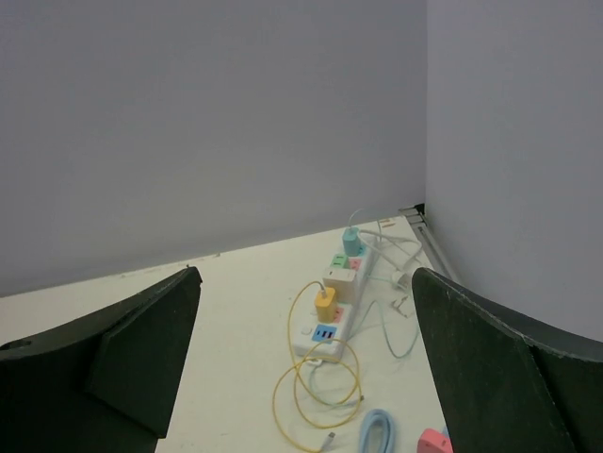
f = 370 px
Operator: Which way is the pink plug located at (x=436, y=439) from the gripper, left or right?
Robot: right
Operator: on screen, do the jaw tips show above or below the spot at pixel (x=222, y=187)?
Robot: below
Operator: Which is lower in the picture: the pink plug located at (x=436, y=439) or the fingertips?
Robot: the pink plug located at (x=436, y=439)
